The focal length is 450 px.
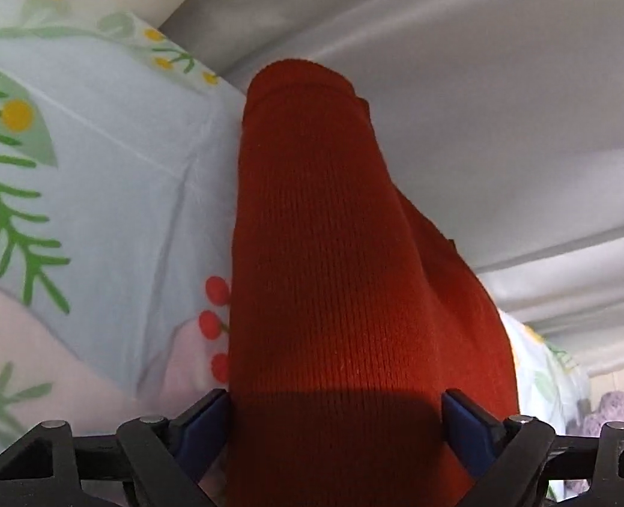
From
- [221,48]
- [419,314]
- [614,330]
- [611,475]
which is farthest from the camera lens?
[614,330]

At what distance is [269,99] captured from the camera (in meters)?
0.188

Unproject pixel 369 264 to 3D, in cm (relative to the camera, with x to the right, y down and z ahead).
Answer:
(1.8, 0.3, 13.9)

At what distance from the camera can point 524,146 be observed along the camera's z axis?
0.328 m

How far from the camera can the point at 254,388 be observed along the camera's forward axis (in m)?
0.126

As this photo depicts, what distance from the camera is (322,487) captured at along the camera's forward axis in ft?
0.348

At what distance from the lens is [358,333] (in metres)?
0.126

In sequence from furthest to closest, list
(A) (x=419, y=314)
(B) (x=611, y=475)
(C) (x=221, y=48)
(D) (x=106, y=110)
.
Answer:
(C) (x=221, y=48), (D) (x=106, y=110), (A) (x=419, y=314), (B) (x=611, y=475)

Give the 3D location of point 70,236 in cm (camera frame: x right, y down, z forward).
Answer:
(-8.0, -0.7, 13.3)

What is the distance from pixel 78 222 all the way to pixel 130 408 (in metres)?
0.064

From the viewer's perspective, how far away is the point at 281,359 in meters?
0.126

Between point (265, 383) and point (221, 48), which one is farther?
point (221, 48)

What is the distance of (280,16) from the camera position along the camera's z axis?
24.6cm

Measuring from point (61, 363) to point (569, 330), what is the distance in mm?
695

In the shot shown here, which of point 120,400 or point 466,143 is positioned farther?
point 466,143

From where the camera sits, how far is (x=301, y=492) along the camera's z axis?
0.106 metres

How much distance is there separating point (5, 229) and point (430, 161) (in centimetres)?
31.6

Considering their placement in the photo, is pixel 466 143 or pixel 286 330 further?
pixel 466 143

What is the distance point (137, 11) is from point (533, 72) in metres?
0.253

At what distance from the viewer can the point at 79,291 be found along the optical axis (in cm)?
13.0

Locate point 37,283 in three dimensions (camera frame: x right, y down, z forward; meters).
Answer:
(-0.085, 0.008, 0.119)

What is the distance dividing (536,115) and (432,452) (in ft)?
0.919
